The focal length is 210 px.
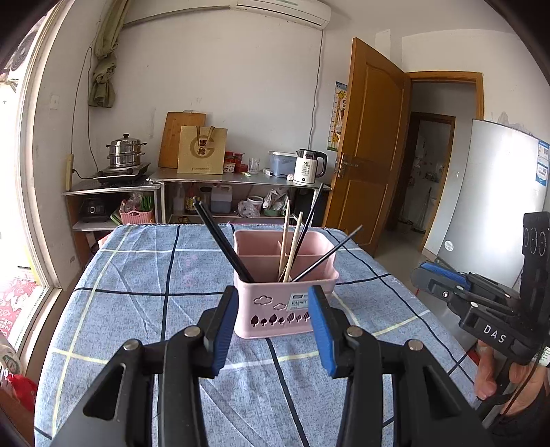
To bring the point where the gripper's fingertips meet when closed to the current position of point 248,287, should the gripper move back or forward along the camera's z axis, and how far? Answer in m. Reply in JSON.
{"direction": "forward", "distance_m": 0.126}

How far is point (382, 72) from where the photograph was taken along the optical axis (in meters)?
1.118

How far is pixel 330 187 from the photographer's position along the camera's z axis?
1.407 metres

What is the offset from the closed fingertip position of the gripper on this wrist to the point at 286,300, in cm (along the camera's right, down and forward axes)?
(2.0, 5.2, 15.1)

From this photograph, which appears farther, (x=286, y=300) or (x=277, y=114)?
(x=277, y=114)

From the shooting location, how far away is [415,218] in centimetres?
328.6

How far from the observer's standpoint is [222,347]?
0.079 m

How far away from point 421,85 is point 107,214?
13.339 ft

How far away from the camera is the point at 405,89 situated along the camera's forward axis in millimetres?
1263

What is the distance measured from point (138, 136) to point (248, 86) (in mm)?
933

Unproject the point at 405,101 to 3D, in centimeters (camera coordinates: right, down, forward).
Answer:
(119.8, -121.0, 132.9)

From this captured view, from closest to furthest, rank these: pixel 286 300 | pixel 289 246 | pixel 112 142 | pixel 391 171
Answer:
pixel 286 300 < pixel 289 246 < pixel 112 142 < pixel 391 171

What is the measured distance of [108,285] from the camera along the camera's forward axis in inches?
12.51

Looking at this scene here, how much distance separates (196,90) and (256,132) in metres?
0.598

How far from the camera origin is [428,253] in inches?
92.86

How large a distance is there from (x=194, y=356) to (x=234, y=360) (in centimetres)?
22.9

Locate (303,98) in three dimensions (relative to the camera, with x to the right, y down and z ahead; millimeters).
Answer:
(261, -1152, 1488)

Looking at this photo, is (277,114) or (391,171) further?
(391,171)

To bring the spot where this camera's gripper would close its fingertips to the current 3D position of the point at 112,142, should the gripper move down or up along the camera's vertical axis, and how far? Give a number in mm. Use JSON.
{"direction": "up", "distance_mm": 628}

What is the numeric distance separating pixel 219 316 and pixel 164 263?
39.9 centimetres

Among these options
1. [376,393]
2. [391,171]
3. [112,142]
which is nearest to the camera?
[376,393]

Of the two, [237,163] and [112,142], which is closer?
[112,142]

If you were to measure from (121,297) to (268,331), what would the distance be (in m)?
0.273

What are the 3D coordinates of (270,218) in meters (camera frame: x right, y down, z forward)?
(-0.014, -0.146, 1.701)

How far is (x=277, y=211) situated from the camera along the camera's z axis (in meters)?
1.704

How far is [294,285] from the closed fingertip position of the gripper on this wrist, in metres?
0.146

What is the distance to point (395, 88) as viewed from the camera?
1.233 meters
